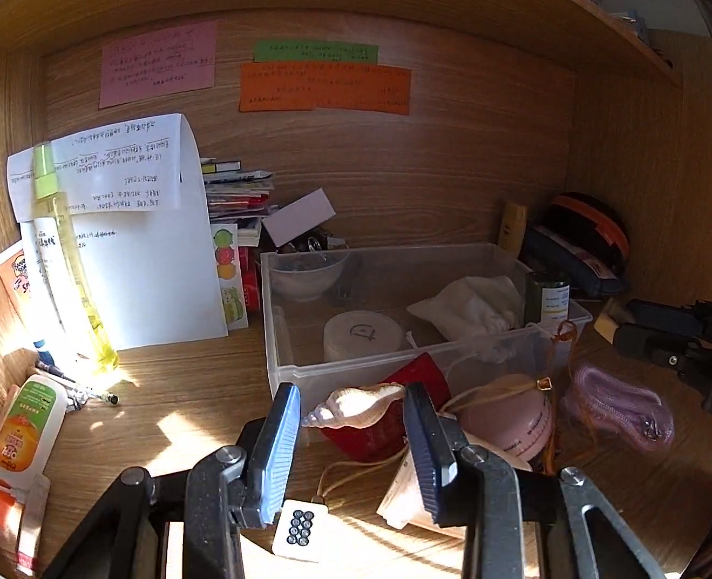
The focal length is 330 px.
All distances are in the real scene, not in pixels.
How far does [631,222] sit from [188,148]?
55.7cm

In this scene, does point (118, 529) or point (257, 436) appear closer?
point (118, 529)

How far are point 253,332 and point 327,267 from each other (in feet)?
0.324

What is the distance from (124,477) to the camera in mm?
59

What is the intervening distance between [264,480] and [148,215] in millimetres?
252

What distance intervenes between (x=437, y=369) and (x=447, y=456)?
11.5 cm

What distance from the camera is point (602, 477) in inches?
6.52

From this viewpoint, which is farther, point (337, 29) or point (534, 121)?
point (534, 121)

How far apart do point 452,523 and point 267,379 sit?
0.728ft

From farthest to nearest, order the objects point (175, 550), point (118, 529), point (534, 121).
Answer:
point (534, 121) > point (175, 550) > point (118, 529)

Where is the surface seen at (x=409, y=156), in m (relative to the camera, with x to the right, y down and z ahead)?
(0.070, -0.176, 0.409)

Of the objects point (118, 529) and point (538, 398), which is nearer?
point (118, 529)

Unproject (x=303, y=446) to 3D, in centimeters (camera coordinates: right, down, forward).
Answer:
(-3.6, 10.6, 20.5)

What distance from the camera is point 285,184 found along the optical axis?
0.384 m

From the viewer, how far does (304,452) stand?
0.660 feet

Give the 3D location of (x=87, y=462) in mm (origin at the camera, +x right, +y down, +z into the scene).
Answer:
(-202, 125, 160)

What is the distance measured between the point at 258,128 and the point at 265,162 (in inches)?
1.70

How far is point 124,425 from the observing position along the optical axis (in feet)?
0.653

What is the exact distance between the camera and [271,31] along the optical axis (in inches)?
11.19

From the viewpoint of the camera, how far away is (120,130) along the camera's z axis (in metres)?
0.170

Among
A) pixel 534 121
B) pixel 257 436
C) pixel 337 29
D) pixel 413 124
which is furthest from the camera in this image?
pixel 534 121

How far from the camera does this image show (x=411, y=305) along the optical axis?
337 millimetres

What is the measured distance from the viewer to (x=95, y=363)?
23.4 centimetres
